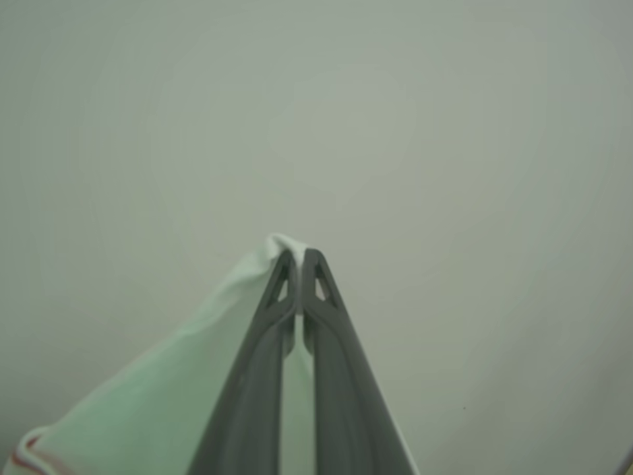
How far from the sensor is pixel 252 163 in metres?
0.429

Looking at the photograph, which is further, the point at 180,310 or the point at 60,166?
the point at 180,310

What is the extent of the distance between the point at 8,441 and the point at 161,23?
55.9 cm

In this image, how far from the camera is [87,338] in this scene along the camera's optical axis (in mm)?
377

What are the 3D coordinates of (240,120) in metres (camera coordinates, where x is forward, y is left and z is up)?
(0.412, 0.099, 0.152)

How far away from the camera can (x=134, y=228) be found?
38.4 centimetres

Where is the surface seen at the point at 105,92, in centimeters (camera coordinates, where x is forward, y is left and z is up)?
(35.2, 24.4, 16.9)

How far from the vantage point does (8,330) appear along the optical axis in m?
0.339

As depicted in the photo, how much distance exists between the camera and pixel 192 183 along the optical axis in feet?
1.334

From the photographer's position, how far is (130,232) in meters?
0.383

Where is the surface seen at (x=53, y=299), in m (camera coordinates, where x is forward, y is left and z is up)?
(0.356, 0.321, -0.075)

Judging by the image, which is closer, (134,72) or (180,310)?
(134,72)

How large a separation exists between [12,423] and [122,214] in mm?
308

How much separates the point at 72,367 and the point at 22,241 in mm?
170

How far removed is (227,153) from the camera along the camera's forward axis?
16.34 inches

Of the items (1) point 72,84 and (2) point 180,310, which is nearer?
(1) point 72,84

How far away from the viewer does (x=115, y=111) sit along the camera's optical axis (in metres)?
0.359

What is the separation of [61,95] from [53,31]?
6.7cm

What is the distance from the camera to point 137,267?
1.284 feet

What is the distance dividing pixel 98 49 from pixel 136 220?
0.197m

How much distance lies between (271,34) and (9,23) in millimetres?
287
